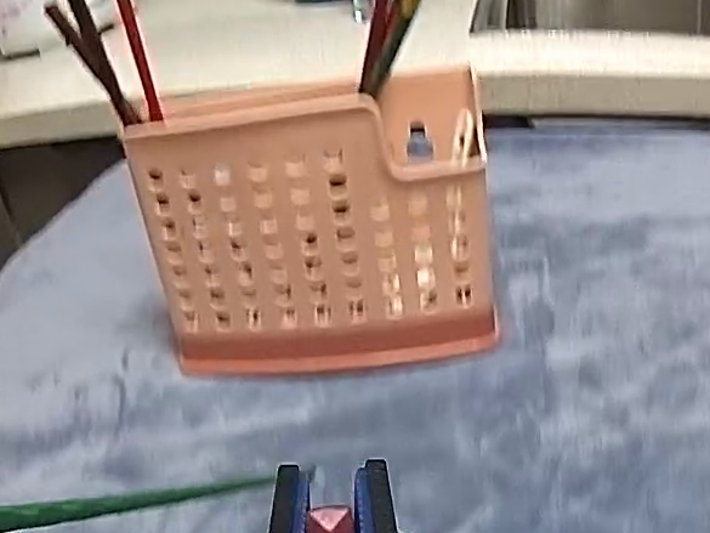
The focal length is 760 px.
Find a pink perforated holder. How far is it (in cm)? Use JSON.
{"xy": [325, 230], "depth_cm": 37.9}
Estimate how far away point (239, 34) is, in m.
0.874
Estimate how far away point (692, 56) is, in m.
0.628
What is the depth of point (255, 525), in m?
0.335
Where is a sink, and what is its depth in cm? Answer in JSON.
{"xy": [702, 5], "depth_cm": 97.5}
